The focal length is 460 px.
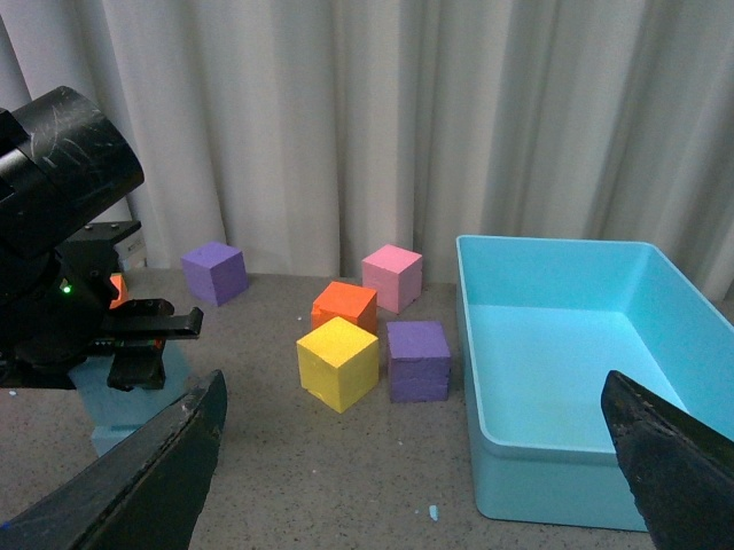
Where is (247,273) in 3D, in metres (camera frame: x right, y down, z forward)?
(-0.184, -0.011, 0.699)

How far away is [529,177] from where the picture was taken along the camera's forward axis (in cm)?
64.6

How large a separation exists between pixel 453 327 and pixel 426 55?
33.8 cm

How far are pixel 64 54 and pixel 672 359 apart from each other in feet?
2.570

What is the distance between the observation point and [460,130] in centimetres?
60.3

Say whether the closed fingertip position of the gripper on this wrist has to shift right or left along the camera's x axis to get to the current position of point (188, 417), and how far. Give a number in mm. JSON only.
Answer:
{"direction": "left", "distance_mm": 40}

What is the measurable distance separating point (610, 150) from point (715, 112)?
11.3 centimetres

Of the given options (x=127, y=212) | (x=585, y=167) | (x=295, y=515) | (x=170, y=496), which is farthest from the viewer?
(x=127, y=212)

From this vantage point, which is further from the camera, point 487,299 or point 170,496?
point 487,299

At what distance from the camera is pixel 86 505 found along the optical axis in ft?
0.205

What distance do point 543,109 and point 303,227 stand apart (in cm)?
36.0

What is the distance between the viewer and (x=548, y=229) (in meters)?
0.661

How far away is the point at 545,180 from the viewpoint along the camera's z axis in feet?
2.097

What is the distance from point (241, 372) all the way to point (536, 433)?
31.3 centimetres

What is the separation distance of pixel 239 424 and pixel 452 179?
1.379 feet

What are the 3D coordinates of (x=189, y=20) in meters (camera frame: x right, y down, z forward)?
(-0.213, -0.312, 0.541)

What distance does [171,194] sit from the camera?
0.630 m

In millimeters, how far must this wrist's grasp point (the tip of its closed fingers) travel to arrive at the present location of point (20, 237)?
204

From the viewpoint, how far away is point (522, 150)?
0.625 meters

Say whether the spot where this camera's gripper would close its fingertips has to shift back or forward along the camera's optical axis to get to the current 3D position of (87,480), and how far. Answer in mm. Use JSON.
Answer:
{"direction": "back", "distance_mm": 33}

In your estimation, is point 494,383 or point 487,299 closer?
point 494,383

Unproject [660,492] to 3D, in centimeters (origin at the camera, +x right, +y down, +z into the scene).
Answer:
(5.3, 3.9, 8.2)

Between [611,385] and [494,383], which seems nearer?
[611,385]

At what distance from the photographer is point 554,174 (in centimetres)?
62.8

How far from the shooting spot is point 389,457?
409 mm

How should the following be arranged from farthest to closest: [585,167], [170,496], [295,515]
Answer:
[585,167] > [295,515] > [170,496]

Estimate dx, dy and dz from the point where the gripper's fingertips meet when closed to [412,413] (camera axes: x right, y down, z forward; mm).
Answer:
(37, 109, 354)
